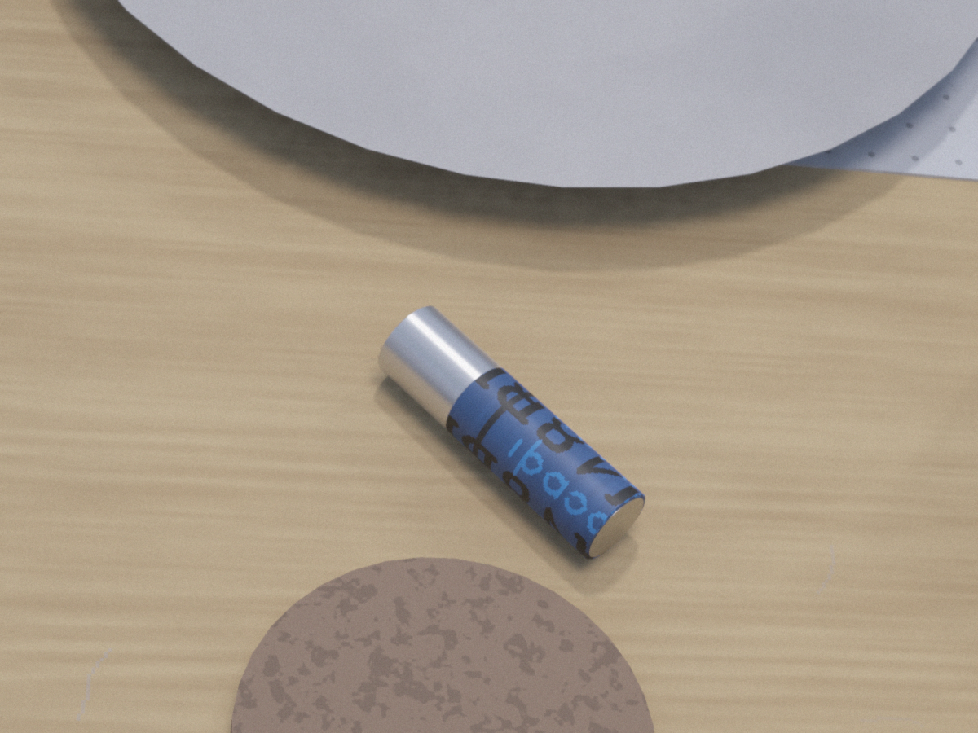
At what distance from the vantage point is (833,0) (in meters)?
0.610

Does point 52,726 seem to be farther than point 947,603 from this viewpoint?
No

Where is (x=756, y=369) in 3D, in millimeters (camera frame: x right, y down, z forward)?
(62, 1, 545)

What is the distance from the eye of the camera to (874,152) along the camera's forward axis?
0.592 meters

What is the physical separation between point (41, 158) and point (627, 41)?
0.494 ft

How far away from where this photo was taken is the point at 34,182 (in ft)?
1.797

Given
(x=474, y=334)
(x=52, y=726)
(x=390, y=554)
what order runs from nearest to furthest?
(x=52, y=726), (x=390, y=554), (x=474, y=334)

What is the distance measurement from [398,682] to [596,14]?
20.4 centimetres

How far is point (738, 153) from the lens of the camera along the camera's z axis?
560 millimetres

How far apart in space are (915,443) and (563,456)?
0.297ft

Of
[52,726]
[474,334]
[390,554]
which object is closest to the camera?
[52,726]

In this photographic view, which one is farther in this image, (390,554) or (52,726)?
(390,554)

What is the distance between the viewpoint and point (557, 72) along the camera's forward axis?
0.584 metres

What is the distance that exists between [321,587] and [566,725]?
0.190 ft

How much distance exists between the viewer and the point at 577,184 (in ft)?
1.789

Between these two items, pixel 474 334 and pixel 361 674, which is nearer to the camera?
pixel 361 674

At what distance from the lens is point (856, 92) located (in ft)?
1.906

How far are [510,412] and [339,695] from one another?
73mm

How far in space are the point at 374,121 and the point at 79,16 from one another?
0.281 feet

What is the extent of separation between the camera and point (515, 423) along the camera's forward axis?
1.650ft

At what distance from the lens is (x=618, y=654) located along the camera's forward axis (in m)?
0.488

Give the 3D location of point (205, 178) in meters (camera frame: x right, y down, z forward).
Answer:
(-0.067, -0.044, 0.556)

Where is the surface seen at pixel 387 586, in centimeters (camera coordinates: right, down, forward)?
(-2.1, 4.6, 49.0)
